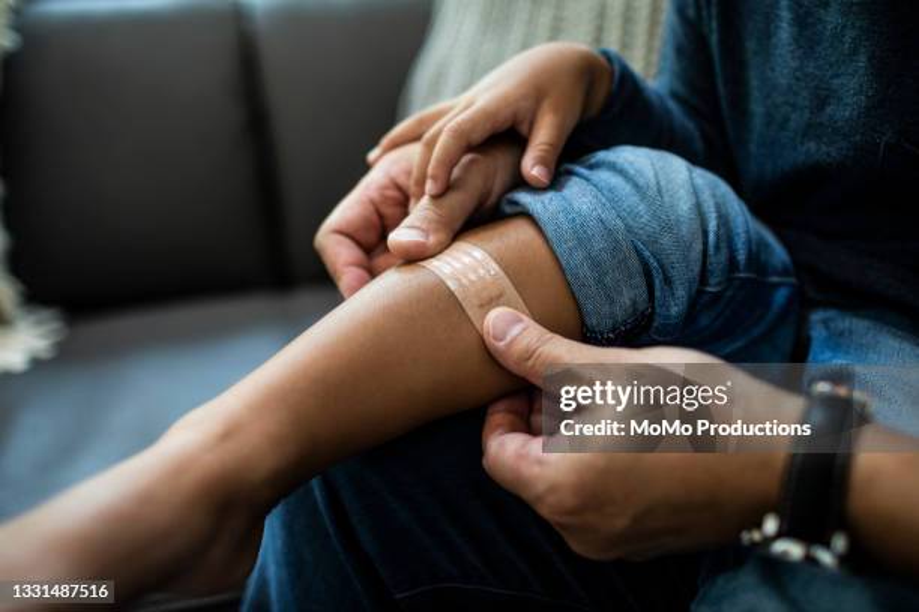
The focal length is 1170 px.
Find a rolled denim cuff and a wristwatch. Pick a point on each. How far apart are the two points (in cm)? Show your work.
Rolled denim cuff: at (589, 255), depth ≈ 50.4 cm
Wristwatch: at (816, 479), depth ≈ 44.7 cm
Offset in the image plane ≈ 11.9 cm
Depth offset = 50.4 − 44.7 = 5.7 cm
Distance = √(offset in the image plane² + depth offset²) = √(11.9² + 5.7²) = 13.2 cm
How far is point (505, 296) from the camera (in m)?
0.502
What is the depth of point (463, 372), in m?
0.499
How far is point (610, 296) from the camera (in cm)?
50.7
